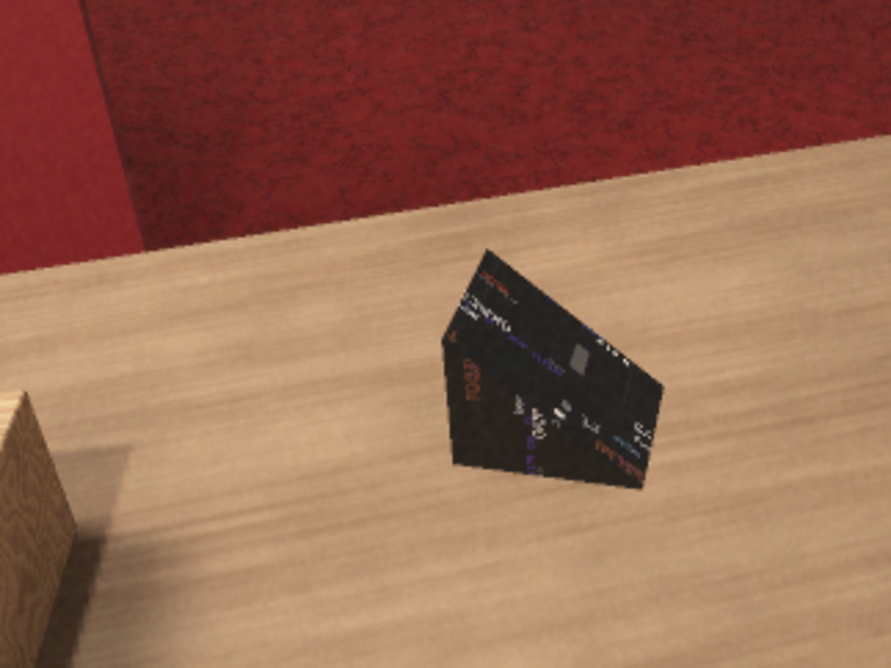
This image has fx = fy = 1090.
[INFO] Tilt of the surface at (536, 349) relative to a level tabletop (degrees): 39
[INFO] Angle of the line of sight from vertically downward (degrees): 56
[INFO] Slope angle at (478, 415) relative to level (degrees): 90
